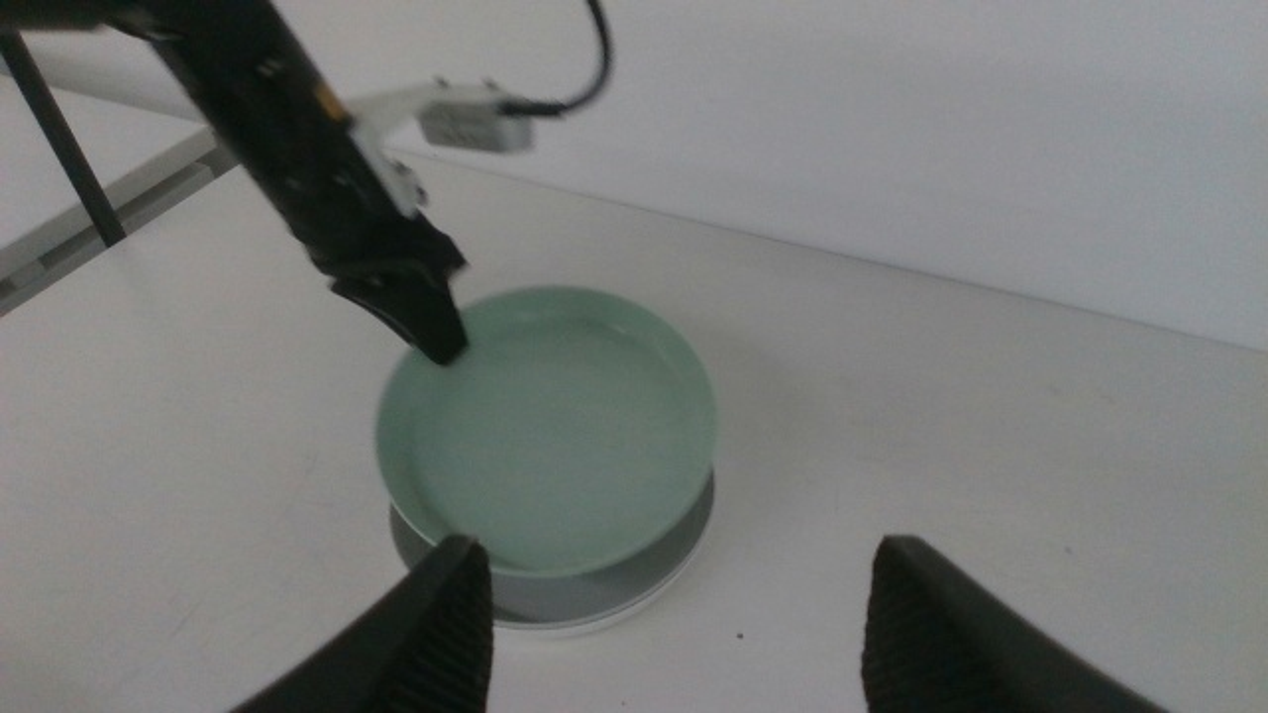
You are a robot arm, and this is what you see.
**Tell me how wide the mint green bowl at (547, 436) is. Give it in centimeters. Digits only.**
18.6

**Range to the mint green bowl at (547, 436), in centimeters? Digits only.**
52.5

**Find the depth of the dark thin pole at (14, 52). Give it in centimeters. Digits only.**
66.4

